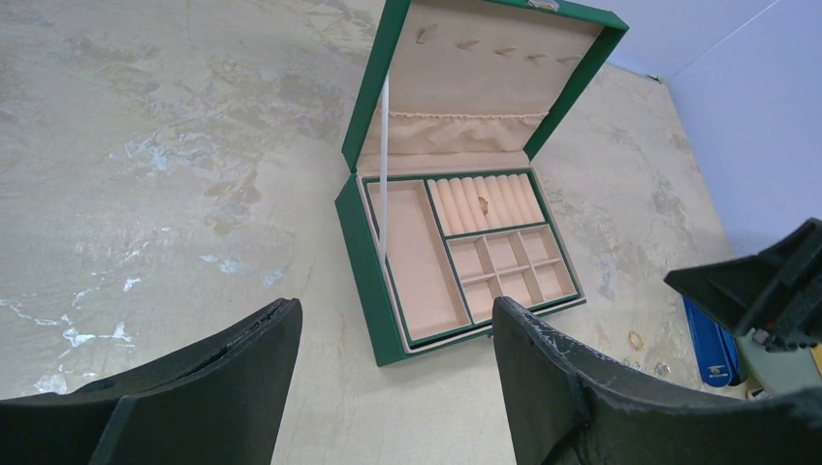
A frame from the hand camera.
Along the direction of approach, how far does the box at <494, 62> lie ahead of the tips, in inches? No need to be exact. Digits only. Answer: 11
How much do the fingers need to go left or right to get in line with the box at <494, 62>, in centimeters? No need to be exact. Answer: 8 to the right
